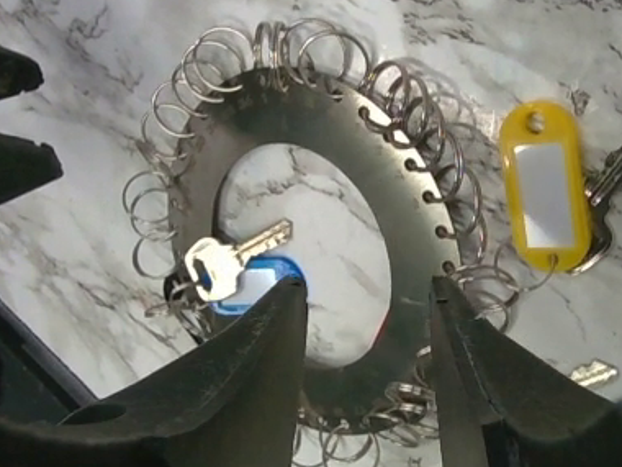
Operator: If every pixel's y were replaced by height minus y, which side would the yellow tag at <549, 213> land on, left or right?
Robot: Right
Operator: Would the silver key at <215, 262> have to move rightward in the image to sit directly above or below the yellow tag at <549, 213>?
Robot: Yes
